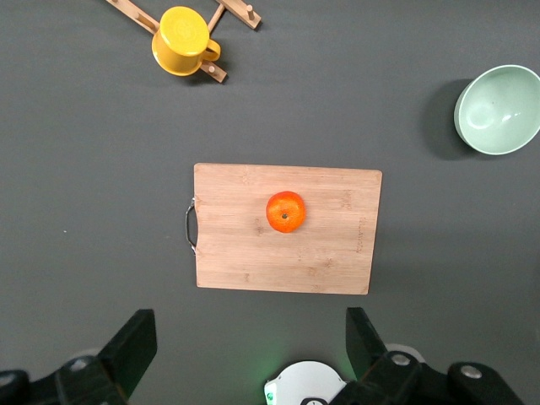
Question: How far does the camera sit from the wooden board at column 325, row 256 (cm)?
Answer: Close to 61.0 cm.

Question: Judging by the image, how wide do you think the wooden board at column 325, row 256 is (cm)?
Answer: About 32.5 cm across.

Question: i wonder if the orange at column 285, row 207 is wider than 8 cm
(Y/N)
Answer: N

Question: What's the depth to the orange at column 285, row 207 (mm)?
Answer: It's about 531 mm away.

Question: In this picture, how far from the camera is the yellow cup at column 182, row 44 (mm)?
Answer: Maybe 442 mm.

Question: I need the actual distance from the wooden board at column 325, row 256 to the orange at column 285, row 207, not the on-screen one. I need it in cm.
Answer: Straight line: 14.4 cm.

